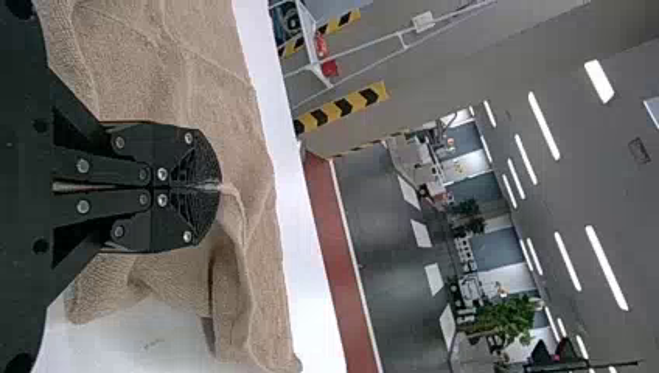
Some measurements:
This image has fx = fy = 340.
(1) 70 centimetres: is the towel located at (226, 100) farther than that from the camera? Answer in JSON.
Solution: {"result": false}
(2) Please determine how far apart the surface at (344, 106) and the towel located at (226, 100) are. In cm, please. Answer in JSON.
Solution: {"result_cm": 197.9}
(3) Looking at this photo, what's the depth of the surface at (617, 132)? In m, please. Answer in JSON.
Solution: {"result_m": 3.480}
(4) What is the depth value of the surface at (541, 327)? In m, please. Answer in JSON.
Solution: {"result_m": 10.726}
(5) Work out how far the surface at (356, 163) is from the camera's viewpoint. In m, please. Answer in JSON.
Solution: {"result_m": 4.344}
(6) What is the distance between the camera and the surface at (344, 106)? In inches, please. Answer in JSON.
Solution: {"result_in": 91.2}
